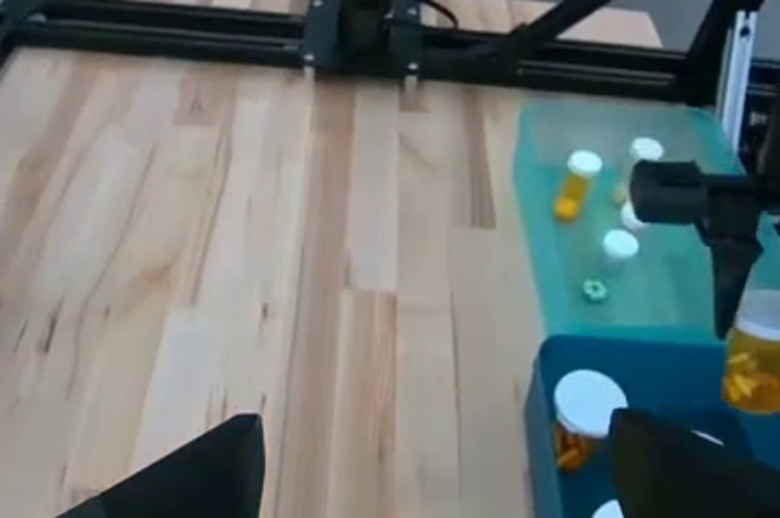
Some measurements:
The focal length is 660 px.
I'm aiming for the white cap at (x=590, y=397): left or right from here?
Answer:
right
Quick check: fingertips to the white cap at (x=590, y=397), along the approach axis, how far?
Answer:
27.7 centimetres
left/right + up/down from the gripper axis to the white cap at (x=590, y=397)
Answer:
right 12.6 centimetres and down 12.8 centimetres
